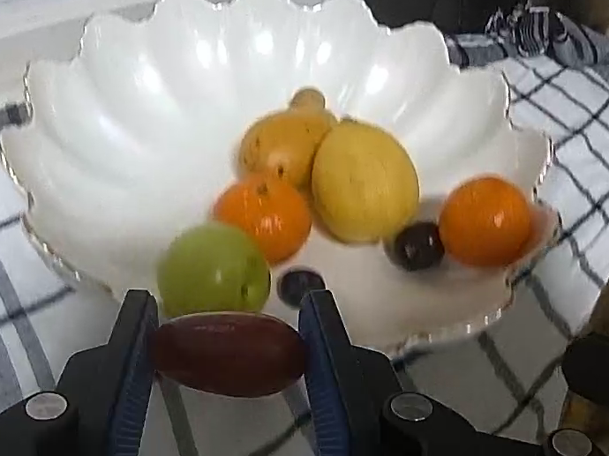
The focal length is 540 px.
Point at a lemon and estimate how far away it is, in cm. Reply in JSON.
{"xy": [363, 180], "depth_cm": 25.4}
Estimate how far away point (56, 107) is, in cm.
29.3
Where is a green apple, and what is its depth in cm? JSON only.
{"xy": [214, 272], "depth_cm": 21.2}
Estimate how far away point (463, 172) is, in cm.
30.2
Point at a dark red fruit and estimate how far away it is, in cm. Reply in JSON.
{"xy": [230, 355], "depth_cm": 10.9}
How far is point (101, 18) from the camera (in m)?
0.326
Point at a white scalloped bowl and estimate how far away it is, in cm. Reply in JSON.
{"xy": [138, 99], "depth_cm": 33.9}
